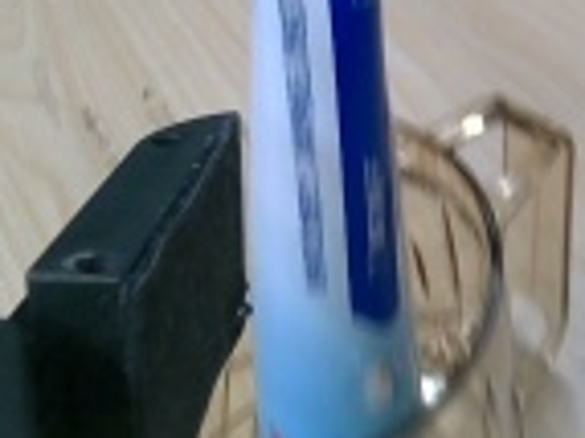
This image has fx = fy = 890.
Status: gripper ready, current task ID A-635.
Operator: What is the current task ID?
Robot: The current task ID is A-635.
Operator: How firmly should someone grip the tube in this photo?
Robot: Gently, without squeezing it hard
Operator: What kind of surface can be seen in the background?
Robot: It is a pale surface with a wood-grain look.
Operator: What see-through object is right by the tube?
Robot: An amber-tinted cup with a handle
Operator: Please tell me the depth of the toothpaste tube @ (329, 30) as seen from the camera. Report lengths in centimeters. No need to be exact. Number only.
Robot: 13
